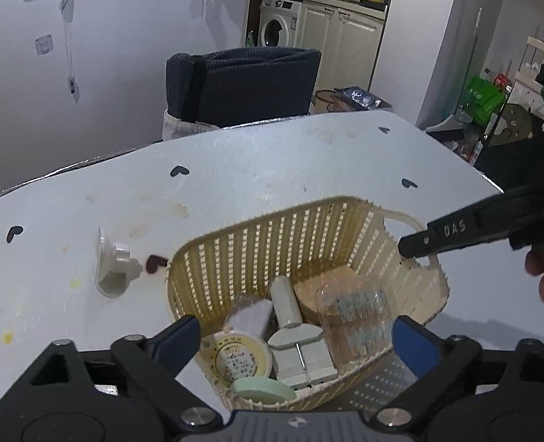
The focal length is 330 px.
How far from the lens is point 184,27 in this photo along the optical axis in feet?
3.041

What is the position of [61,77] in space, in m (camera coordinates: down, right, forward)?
(-0.454, -0.660, 0.810)

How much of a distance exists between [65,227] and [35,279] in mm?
85

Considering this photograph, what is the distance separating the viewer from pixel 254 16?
276.7 centimetres

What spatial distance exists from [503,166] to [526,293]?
53.65 inches

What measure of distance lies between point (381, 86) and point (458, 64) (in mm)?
510

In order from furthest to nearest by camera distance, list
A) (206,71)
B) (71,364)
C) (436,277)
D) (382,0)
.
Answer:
(382,0) > (206,71) > (436,277) > (71,364)

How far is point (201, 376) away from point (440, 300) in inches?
7.97

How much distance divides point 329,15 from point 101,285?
2.398 meters

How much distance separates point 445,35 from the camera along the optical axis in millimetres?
1353

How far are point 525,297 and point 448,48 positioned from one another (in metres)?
1.614

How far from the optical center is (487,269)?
0.374 m

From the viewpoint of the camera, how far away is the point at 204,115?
2.283 ft

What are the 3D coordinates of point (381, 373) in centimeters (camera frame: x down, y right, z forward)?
(13.8, 9.8, 26.6)

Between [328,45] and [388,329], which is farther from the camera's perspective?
[328,45]

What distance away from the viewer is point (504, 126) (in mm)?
1310

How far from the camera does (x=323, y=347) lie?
25.4 cm

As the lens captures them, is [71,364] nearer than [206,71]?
Yes

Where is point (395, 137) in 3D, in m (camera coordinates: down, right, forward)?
(-0.171, 0.246, 0.622)

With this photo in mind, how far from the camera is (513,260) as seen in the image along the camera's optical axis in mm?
390

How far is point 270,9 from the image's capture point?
8.379ft

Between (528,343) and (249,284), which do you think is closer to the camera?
(528,343)

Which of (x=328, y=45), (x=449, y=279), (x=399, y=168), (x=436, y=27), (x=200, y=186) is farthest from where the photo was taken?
(x=328, y=45)
